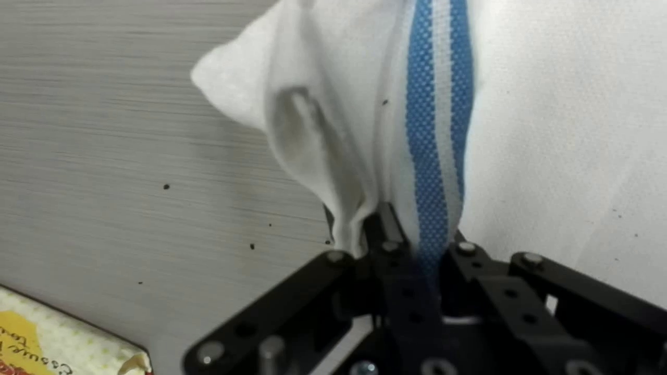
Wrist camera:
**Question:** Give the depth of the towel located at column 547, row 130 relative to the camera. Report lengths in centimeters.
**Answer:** 17.7 centimeters.

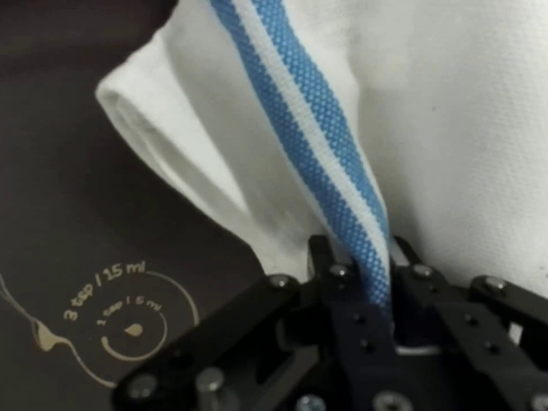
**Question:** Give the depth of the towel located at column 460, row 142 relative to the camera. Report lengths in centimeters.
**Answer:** 13.1 centimeters.

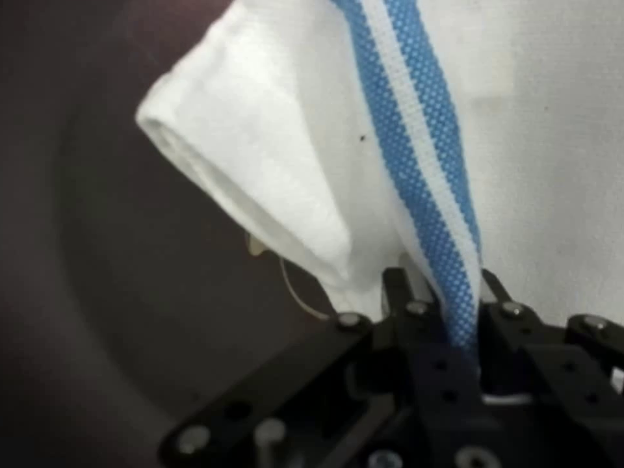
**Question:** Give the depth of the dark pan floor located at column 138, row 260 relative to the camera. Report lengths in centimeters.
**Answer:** 18.1 centimeters.

